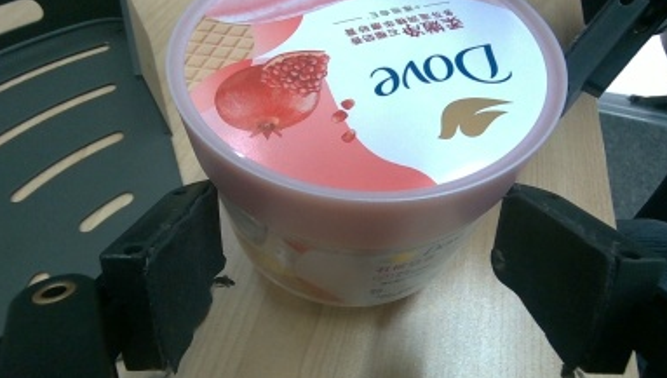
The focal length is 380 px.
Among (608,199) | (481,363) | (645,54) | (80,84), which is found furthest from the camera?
(645,54)

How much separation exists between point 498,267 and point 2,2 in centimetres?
28.6

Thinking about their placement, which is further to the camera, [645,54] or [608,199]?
[645,54]

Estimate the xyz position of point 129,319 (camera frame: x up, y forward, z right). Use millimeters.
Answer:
(-23, 64, -35)

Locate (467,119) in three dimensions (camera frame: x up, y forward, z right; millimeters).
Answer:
(13, 73, 25)

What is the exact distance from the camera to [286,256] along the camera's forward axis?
0.090 m

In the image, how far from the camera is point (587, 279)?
0.067m

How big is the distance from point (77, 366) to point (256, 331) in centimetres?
9.7

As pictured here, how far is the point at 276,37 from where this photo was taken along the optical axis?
82 millimetres

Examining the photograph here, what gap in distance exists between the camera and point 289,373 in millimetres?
132

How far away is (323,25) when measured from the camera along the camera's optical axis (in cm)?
8.4

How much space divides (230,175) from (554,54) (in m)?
0.072

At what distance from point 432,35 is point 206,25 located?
5.0cm

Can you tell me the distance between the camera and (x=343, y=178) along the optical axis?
0.213ft

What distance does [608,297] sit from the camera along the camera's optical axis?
64mm

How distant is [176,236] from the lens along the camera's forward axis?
0.235ft

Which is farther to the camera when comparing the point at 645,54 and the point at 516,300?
the point at 645,54

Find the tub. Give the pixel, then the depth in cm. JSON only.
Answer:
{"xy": [364, 131], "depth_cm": 7.0}
